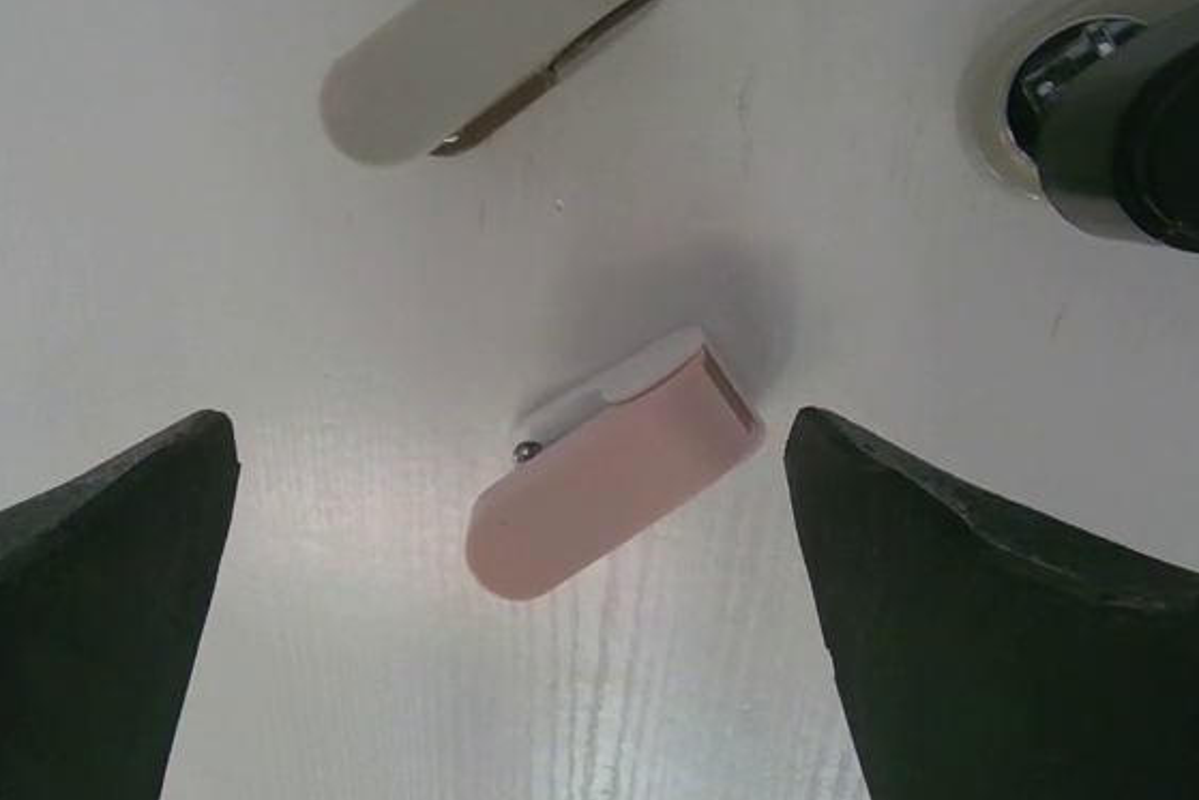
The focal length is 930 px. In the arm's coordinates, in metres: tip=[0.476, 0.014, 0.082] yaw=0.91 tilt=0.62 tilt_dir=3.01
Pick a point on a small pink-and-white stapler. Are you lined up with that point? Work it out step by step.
Small pink-and-white stapler: at (642, 436)
Where the gripper would land if lowered vertically: (613, 290)
Offset right in the picture ≈ 0.015 m
Offset up in the picture ≈ -0.020 m
Picture right, in the arm's axes = (cos(yaw), sin(yaw)) = (cos(0.91), sin(0.91)) = (0.614, 0.790)
Picture up, in the arm's axes = (-sin(yaw), cos(yaw)) = (-0.790, 0.614)
Move = offset right × picture right + offset up × picture up = 0.015 × (0.614, 0.790) + (-0.020) × (-0.790, 0.614) = (0.025, 0.000) m
New position = tip + move = (0.476, 0.014) + (0.025, 0.000) = (0.501, 0.014) m
Distance to move = √(0.025² + 0.000²) = 0.025 m
Lined up (within 0.02 m)? 0.025 ≥ 0.02, so no
